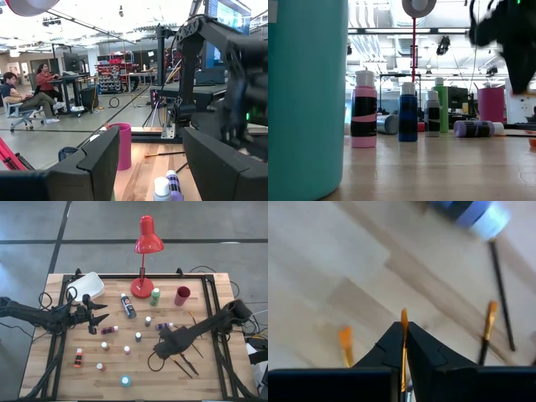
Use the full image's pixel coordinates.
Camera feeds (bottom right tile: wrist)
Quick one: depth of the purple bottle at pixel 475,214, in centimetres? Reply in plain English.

In this image, the depth of the purple bottle at pixel 475,214 is roughly 14.6cm.

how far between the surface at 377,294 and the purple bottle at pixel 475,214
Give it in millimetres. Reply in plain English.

The direct distance between the surface at 377,294 and the purple bottle at pixel 475,214 works out to 106mm.

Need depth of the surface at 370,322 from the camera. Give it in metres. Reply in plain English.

The surface at 370,322 lies at roughly 0.175m from the camera.

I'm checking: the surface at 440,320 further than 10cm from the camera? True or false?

true

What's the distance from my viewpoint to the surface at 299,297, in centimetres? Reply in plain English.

Measured from the camera, the surface at 299,297 is 15.7cm away.

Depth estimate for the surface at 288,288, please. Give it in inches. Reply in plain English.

The range from the camera to the surface at 288,288 is 6.1in.

